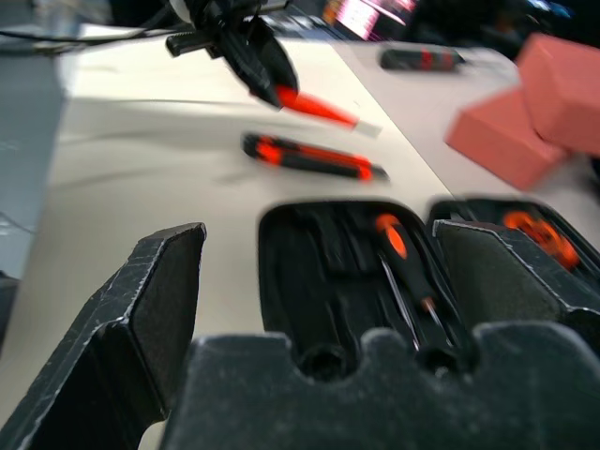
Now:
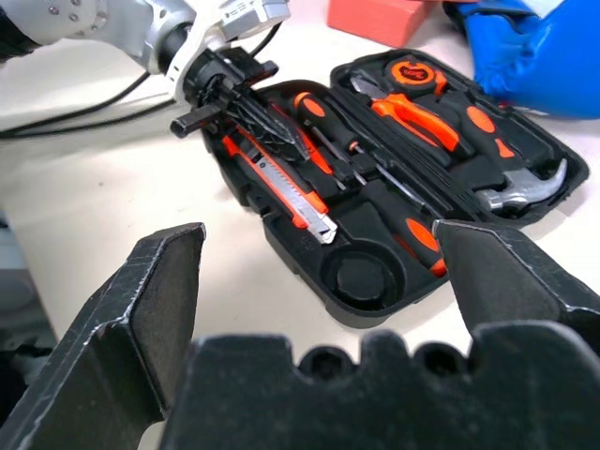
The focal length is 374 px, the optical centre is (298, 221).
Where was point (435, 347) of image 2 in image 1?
on the gripper
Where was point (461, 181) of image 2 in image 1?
hidden
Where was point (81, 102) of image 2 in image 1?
[161, 154]
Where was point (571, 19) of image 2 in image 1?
out of view
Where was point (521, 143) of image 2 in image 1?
out of view
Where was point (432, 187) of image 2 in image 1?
hidden
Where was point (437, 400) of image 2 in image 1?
on the gripper
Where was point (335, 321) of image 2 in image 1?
out of view
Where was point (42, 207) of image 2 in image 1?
[65, 254]
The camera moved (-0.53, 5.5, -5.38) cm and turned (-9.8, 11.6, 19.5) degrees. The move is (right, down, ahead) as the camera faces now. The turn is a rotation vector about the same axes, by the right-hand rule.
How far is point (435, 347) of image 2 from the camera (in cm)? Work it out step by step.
Same point in image 1: it moves with the camera, so can't triangulate
Depth by eye ≈ 6.0 cm
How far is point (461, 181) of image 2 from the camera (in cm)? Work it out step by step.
Same point in image 1: hidden, so can't triangulate
Depth by eye ≈ 30.1 cm
